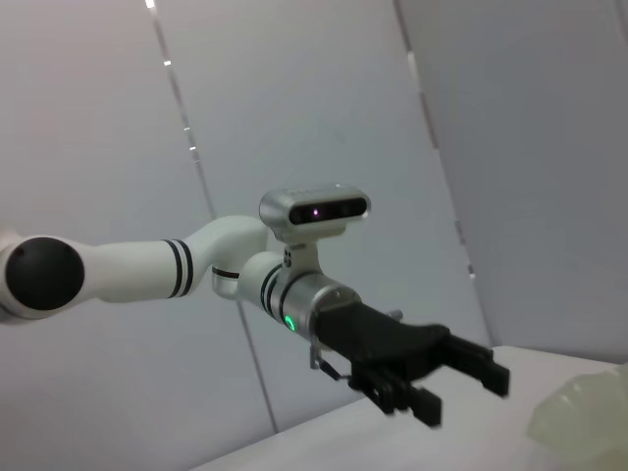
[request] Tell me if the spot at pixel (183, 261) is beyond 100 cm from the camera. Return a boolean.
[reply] false
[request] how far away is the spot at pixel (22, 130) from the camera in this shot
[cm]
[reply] Estimated at 84.4 cm.
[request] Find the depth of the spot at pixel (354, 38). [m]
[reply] Depth: 1.006 m.
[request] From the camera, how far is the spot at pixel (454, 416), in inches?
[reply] 31.0 in or so.
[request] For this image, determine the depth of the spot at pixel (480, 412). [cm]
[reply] Close to 77.2 cm.
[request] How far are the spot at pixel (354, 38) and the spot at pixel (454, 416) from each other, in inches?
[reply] I get 24.5 in.
